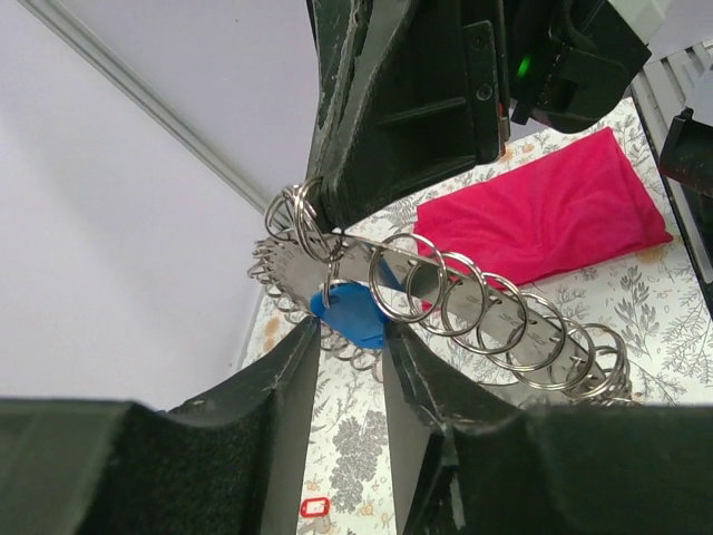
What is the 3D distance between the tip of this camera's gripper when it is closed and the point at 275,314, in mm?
714

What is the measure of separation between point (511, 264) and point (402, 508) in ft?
1.69

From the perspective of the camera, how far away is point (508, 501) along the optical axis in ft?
0.13

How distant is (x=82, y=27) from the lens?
2.335 feet

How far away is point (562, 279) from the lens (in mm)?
533

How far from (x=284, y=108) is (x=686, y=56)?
0.63 m

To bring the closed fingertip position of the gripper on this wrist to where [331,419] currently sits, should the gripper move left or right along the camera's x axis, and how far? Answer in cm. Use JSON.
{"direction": "left", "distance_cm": 3.7}

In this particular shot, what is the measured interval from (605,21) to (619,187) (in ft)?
1.21

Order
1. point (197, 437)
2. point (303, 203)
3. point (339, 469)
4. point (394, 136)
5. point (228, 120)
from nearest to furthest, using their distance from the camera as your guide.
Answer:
point (197, 437) < point (303, 203) < point (394, 136) < point (339, 469) < point (228, 120)

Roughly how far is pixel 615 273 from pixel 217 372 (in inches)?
26.46

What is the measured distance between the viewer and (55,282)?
0.62 meters

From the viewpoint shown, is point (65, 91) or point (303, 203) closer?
point (303, 203)

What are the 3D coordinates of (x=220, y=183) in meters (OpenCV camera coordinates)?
(-0.297, -0.192, 0.920)

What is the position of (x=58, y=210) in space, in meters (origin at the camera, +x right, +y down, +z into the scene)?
(-0.451, -0.095, 0.642)

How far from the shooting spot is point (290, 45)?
69.3 cm

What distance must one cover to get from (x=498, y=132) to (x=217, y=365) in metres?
0.76

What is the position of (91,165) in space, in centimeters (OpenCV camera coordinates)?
(-43.6, -17.6, 69.8)

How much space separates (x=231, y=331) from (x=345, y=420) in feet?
1.17

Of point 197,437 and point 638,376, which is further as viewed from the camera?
point 638,376

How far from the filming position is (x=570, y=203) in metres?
0.57

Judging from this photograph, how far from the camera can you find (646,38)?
24.0cm

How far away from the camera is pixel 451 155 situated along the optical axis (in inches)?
6.40

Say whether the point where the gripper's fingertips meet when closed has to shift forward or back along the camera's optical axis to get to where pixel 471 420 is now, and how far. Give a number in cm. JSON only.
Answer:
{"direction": "back", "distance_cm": 8.2}

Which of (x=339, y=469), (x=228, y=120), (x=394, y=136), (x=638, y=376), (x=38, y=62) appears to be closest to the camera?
(x=394, y=136)

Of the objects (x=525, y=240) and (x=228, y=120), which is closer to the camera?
(x=525, y=240)

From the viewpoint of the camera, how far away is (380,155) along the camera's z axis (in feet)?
0.43

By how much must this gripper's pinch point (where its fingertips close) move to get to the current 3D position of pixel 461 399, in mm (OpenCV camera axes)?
(22, 4, -70)
